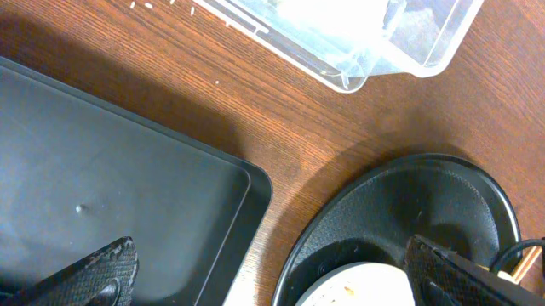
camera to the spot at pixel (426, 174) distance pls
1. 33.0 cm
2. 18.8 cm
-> 1
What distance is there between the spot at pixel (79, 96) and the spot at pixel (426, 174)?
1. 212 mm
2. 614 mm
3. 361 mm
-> 3
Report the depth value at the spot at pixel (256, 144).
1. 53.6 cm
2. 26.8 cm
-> 2
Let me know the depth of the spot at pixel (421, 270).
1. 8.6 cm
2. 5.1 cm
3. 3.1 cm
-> 1
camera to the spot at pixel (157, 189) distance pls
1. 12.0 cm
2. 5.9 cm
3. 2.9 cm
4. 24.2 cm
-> 4
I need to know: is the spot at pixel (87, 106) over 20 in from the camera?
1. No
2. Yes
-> 1
